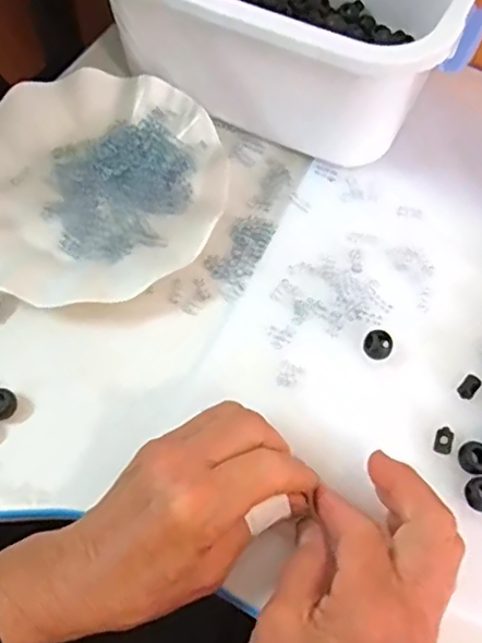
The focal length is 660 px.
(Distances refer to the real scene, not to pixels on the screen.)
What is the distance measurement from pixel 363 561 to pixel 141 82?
35.0 cm

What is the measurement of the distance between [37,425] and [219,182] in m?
0.19

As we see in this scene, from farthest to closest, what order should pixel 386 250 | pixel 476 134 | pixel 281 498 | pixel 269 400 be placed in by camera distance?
pixel 476 134 > pixel 386 250 > pixel 269 400 > pixel 281 498

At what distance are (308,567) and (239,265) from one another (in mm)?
194

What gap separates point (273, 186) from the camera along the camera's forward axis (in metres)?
0.47

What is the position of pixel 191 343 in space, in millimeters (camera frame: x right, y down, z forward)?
(-31, 13, 409)

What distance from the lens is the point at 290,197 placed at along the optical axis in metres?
0.46

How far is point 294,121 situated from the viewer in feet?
1.50

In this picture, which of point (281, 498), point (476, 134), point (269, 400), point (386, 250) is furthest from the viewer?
point (476, 134)

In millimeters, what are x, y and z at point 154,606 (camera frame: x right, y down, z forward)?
(-39, 128, 306)

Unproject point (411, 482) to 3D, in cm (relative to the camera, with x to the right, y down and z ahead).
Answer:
(8.5, 7.9, 33.3)

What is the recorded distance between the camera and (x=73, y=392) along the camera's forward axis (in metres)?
0.39

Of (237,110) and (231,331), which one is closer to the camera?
(231,331)

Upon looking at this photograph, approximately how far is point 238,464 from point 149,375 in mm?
103

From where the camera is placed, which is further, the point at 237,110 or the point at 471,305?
the point at 237,110

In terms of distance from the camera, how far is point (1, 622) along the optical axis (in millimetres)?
298

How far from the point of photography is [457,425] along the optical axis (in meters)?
0.38

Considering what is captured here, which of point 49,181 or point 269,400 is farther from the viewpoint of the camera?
point 49,181

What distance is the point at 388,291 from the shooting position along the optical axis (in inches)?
16.49

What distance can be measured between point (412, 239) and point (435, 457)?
0.484 feet

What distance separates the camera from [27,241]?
0.42 m

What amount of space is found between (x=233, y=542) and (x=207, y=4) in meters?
0.30

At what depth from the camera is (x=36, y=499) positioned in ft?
1.20
